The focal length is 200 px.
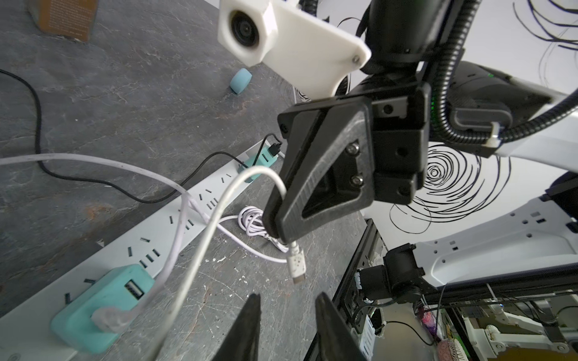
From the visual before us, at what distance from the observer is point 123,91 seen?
0.25 meters

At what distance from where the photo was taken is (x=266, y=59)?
0.13 metres

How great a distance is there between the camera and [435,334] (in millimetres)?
659

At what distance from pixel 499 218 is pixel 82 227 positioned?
53.5 centimetres

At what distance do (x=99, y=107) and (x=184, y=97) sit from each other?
119 millimetres

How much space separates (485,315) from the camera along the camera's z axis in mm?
1026

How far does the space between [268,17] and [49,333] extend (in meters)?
0.21

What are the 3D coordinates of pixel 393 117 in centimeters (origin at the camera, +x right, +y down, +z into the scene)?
(6.4, -3.7, 12.1)

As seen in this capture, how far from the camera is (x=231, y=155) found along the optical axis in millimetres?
343

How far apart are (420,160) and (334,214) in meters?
0.06

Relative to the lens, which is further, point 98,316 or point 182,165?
point 182,165

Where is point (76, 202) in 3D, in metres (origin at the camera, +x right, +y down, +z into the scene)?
(-0.187, 0.017, 0.179)

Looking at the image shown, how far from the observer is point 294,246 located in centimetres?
10.1

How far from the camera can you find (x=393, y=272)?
1.331ft

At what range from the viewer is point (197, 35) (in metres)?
0.42

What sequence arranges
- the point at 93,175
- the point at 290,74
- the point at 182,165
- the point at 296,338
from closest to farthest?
the point at 290,74 → the point at 93,175 → the point at 182,165 → the point at 296,338

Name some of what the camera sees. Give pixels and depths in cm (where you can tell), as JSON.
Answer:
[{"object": "power strip", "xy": [163, 238], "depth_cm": 19.0}, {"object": "black lead", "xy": [39, 131]}, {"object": "white cable", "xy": [256, 169]}]

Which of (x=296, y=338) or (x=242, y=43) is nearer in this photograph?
(x=242, y=43)
